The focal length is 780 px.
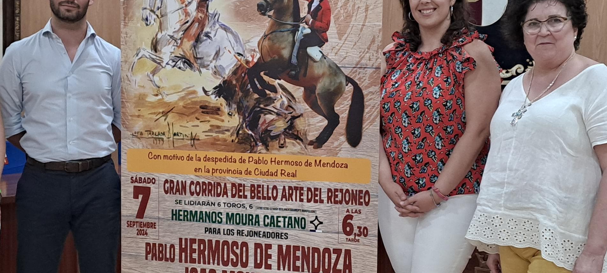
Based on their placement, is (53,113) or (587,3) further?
(587,3)

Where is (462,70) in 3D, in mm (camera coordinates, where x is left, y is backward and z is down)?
(-483, -2366, -202)

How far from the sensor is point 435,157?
2.40 meters

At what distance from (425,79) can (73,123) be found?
121cm

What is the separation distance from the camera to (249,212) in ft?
8.46

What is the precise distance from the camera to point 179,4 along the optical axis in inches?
102

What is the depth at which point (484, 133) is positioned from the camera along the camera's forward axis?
7.78 ft

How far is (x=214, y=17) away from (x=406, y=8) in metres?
0.63

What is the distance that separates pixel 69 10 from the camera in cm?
270

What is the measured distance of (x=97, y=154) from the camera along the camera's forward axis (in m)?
2.73

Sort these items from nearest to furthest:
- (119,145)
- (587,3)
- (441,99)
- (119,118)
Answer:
(441,99), (119,118), (119,145), (587,3)

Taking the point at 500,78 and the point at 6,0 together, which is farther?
the point at 6,0

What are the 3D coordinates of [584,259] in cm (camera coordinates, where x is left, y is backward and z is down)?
(-71, -197, 31)

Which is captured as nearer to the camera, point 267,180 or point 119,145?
point 267,180

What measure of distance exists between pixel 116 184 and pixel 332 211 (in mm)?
821

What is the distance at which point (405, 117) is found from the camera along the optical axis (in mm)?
2456

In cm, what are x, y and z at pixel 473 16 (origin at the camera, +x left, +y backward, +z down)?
(-107, -493, -76)

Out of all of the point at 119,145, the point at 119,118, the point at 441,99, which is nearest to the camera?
the point at 441,99

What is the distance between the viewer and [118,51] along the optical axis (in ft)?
9.44

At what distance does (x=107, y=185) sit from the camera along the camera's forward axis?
275 centimetres

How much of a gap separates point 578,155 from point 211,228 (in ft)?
3.98

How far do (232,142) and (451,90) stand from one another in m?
0.73

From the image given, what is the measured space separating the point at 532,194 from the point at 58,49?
1678 mm
